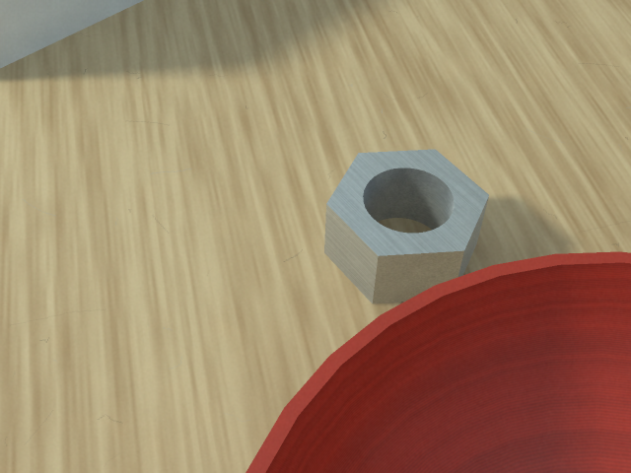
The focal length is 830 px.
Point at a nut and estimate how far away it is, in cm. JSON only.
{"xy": [405, 196], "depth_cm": 23.9}
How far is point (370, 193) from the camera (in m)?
0.231
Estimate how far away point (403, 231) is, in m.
0.242
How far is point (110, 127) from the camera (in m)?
0.270
